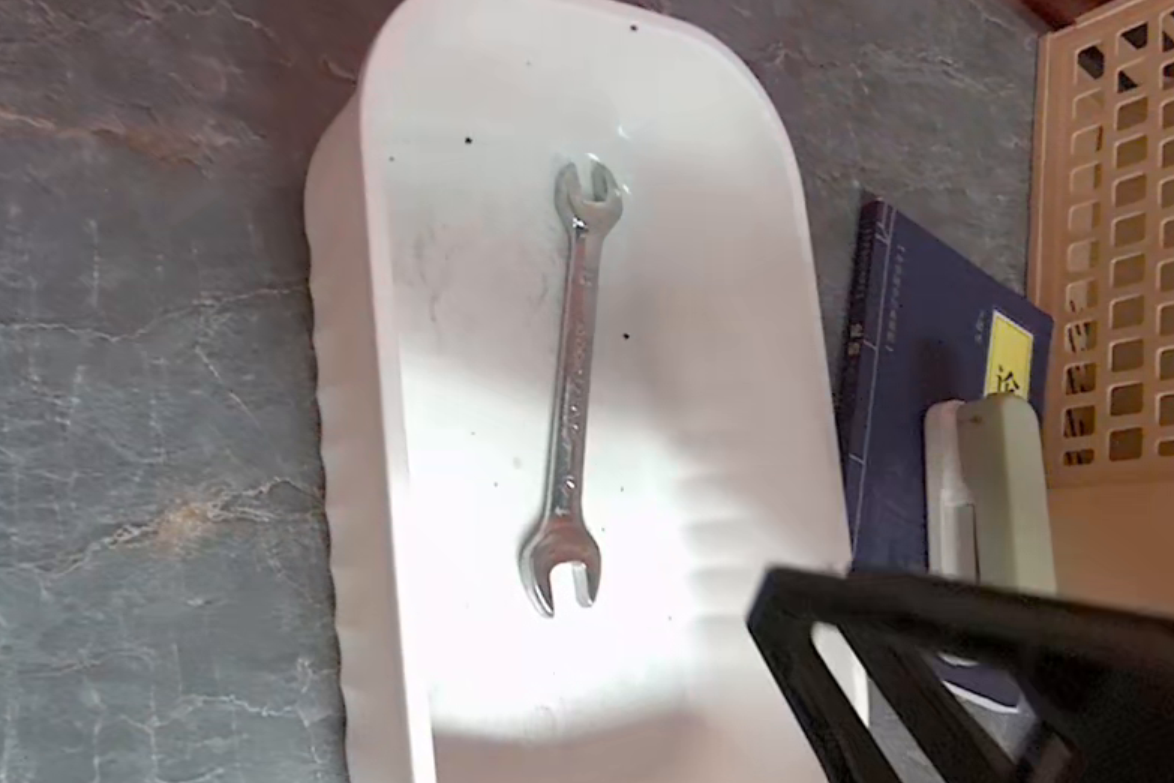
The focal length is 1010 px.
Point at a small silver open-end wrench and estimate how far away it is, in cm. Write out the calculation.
Location: (589, 201)
Opposite edges: (560, 566), (586, 159)
Size in the image = sqrt((586 - 560)**2 + (566 - 159)**2) = 408 px
True size ~ 13.7 cm
Distance from the camera = focal length * true size / size in the image = 1010 * 13.7 / 408 = 33.9 cm
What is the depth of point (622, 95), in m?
0.336
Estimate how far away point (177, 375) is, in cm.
28.5
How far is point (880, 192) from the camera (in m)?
0.474
